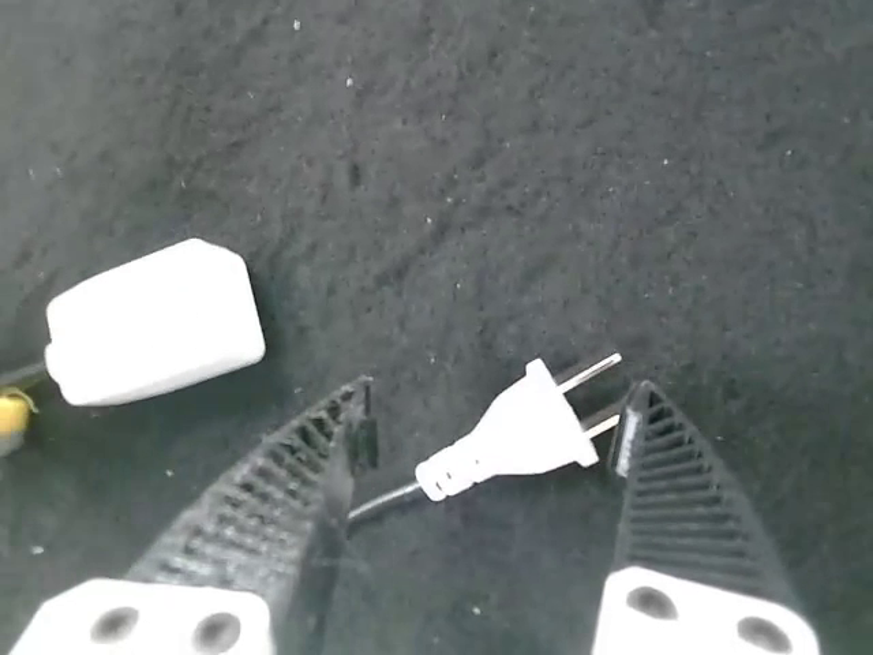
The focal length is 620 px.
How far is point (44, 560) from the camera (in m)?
0.17
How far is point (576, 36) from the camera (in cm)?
16.0
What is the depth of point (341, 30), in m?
0.17
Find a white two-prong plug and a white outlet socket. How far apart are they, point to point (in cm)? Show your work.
White two-prong plug: pixel (519, 422), depth ≈ 13.8 cm
White outlet socket: pixel (154, 324), depth ≈ 15.3 cm
Gap across the image ≈ 9.0 cm
Depth gap = 15.3 - 13.8 = 1.5 cm
Straight-line distance = √(gap across the image² + depth gap²) = √(9.0² + 1.5²) = 9.1 cm
